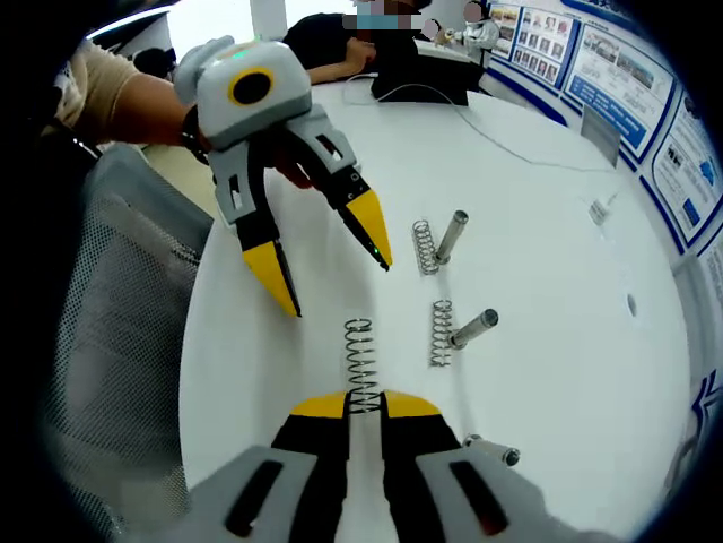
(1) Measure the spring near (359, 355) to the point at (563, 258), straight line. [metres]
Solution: 0.267 m.
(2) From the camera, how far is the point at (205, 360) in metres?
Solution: 0.162 m.
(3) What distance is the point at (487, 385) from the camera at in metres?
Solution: 0.160 m.
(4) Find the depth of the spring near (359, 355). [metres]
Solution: 0.171 m.
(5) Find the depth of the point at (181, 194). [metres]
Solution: 0.195 m.
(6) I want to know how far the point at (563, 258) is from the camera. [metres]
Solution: 0.221 m.
